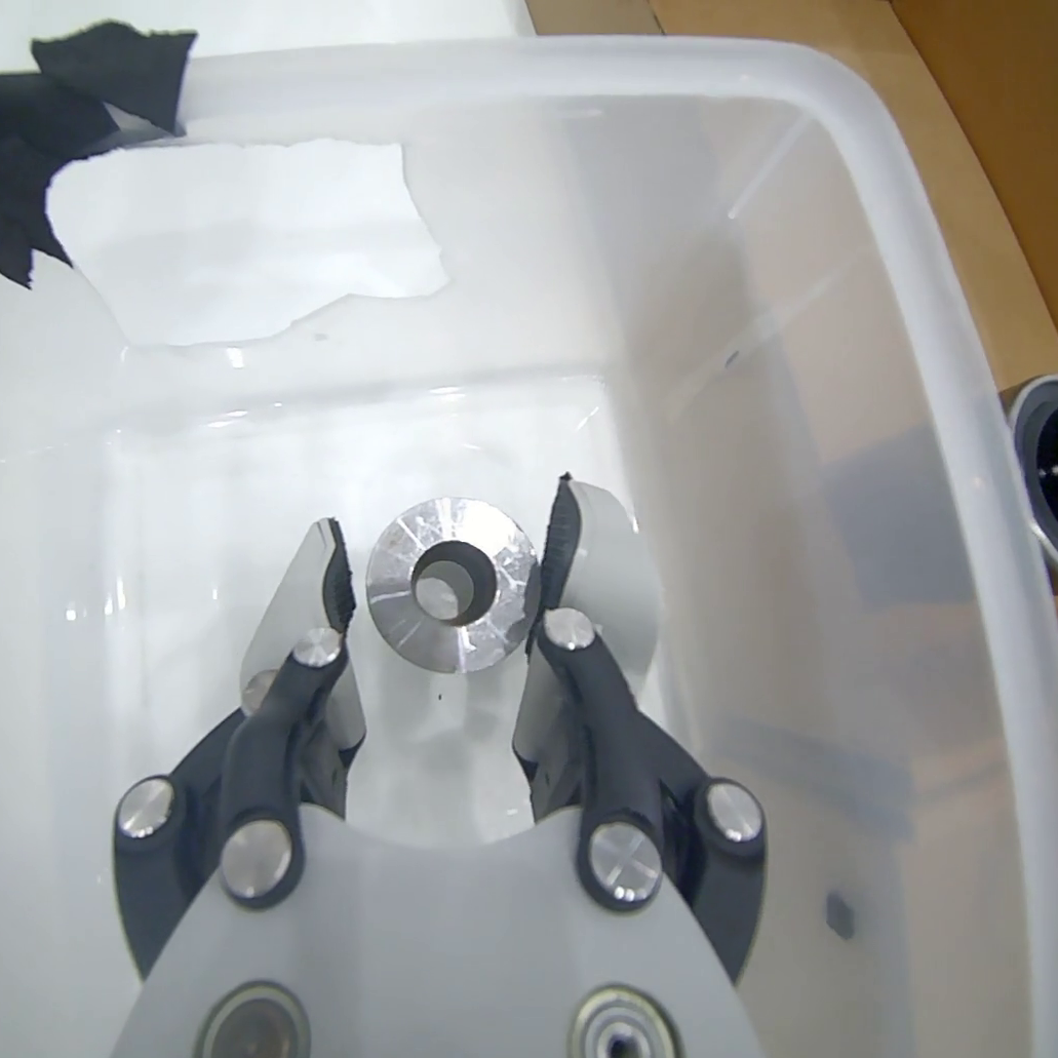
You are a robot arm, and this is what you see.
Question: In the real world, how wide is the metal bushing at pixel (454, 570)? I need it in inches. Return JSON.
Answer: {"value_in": 1.4}

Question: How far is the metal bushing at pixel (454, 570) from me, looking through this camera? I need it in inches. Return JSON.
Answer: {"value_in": 4.3}

